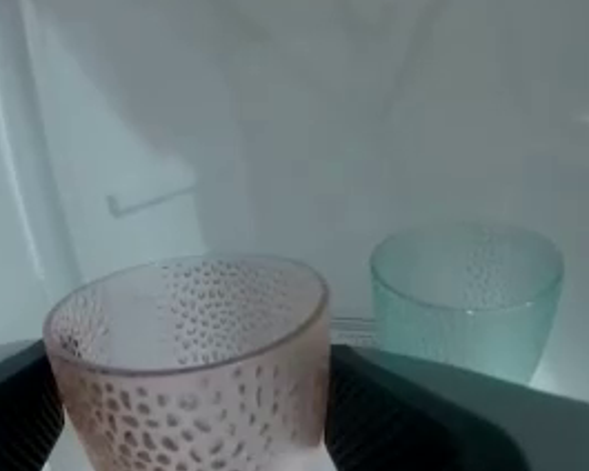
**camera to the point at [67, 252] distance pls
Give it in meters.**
0.134

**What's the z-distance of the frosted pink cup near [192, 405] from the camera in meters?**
0.054

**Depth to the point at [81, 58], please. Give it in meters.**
0.129

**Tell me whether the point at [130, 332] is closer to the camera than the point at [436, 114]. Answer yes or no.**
Yes.

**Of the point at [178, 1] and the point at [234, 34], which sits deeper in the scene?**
point at [234, 34]

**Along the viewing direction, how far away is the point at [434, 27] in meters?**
0.195

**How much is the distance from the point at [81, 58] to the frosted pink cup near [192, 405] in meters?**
0.165

